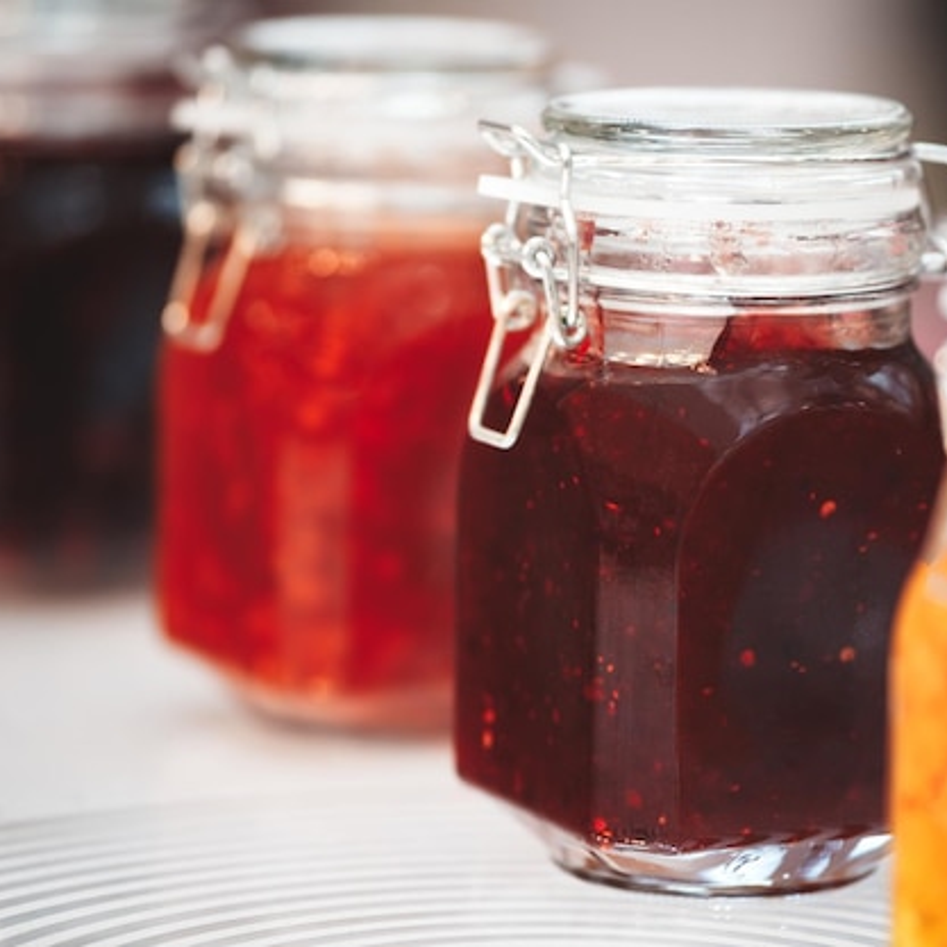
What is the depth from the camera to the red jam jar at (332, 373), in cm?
56.8
